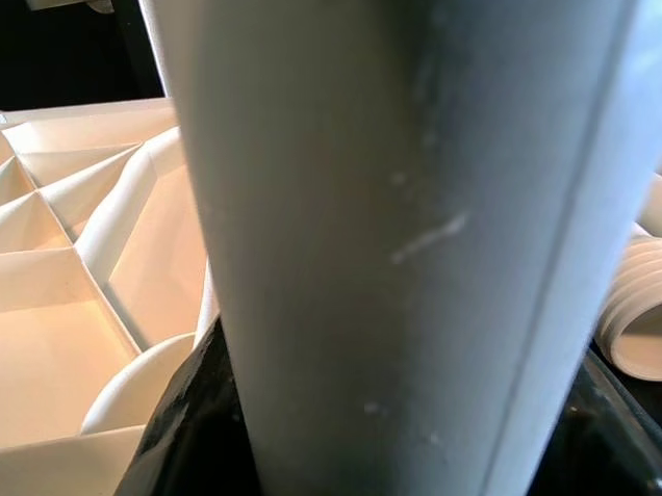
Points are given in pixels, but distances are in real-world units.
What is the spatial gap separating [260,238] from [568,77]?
1.47 inches

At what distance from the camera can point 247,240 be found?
52 mm

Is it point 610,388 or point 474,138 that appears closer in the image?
point 474,138

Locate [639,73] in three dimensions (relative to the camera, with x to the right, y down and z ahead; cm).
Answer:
(3.2, -1.8, 4.2)

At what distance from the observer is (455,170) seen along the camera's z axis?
4.4cm

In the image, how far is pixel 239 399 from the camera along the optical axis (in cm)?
6.2

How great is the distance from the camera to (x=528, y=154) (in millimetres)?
43

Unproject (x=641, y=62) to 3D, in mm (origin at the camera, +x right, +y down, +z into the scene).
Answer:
(32, -19, 42)

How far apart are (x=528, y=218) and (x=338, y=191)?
22mm

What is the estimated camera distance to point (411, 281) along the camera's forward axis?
0.161ft

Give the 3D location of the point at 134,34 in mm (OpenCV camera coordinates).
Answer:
(-255, -277, 526)

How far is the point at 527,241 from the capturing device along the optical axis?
0.155ft

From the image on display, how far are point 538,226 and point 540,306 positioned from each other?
0.45 inches

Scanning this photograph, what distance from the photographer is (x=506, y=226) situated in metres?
0.046

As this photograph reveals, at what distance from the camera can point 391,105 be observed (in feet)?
0.135

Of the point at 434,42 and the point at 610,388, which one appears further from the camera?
the point at 610,388

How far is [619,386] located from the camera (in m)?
0.064

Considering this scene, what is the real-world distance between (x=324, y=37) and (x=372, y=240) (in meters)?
0.022

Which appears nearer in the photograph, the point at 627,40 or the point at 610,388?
the point at 627,40
